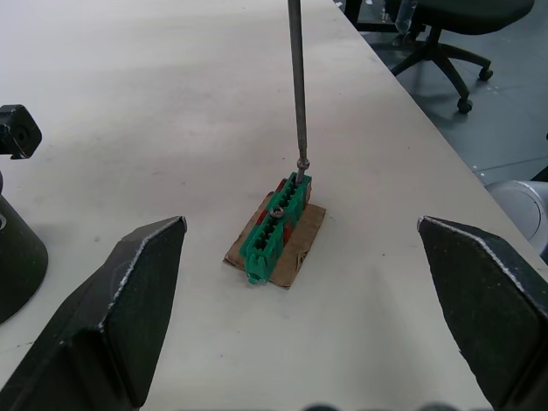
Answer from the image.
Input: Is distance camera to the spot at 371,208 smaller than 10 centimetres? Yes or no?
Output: no
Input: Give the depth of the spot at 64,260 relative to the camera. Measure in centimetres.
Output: 13.7 centimetres
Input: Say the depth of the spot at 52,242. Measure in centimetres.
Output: 14.2 centimetres
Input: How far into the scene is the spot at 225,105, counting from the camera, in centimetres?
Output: 21.0 centimetres
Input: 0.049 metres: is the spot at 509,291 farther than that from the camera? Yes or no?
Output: yes
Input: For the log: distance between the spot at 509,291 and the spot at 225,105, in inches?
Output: 7.1 inches
